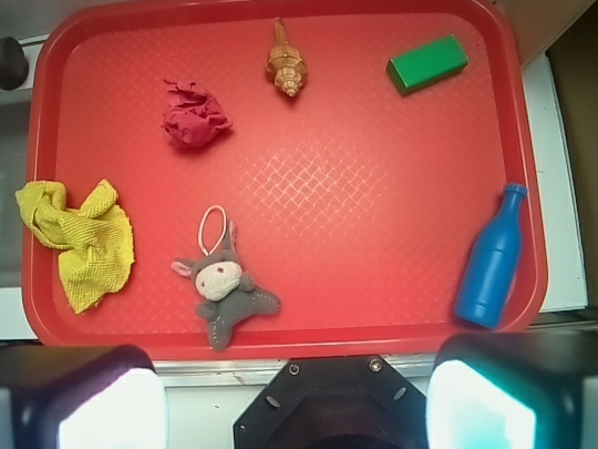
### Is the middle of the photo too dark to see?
No, it's well lit.

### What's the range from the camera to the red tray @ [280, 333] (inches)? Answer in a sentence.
From where the picture was taken, the red tray @ [280, 333] is about 10.9 inches away.

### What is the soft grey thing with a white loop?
It is a small plush animal with a hanging loop.

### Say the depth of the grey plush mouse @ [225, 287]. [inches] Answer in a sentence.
The grey plush mouse @ [225, 287] appears at a camera distance of 9.7 inches.

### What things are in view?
Seashell, green block, crumpled red paper, yellow cloth, plush animal, blue bottle, red tray, gripper.

